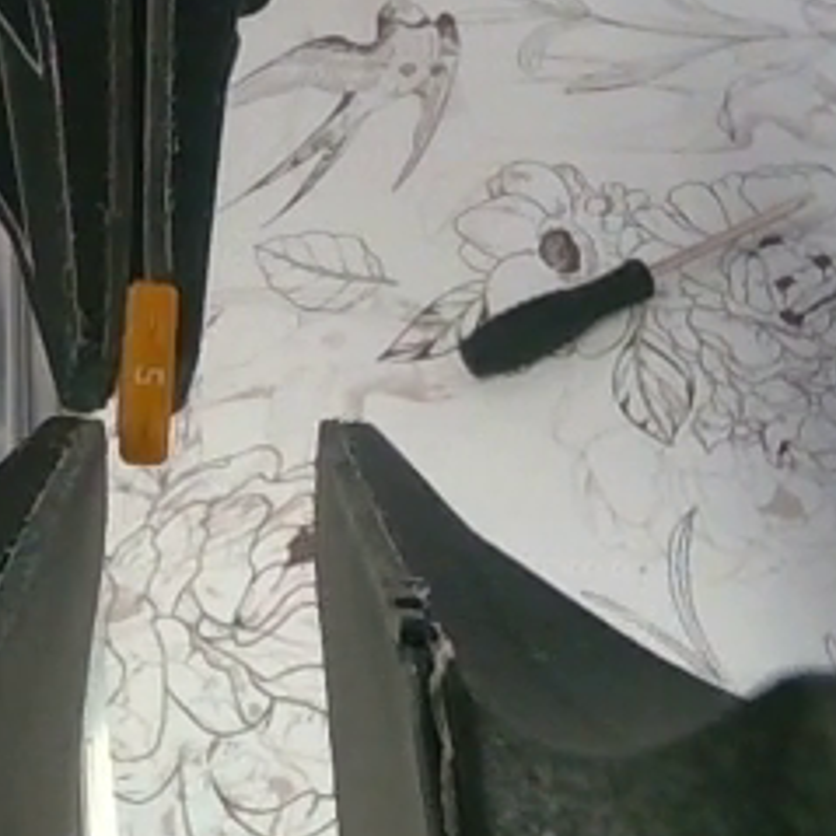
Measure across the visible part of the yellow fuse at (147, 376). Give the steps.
Real size ≈ 2.0 cm
Opposite edges: (139, 464), (157, 283)
Size in the image = √((157 - 139)² + (464 - 283)²) = 182 px
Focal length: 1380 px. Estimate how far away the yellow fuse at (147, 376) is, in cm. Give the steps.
Distance from the camera = focal length · real size / size in the image = 1380 · 2.0 / 182 = 15.2 cm
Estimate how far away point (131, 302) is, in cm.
15.2
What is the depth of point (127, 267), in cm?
15.6
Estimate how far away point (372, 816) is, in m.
0.091
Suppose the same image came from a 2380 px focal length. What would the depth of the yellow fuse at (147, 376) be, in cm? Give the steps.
Distance from the camera = focal length · real size / size in the image = 2380 · 2.0 / 182 = 26.2 cm
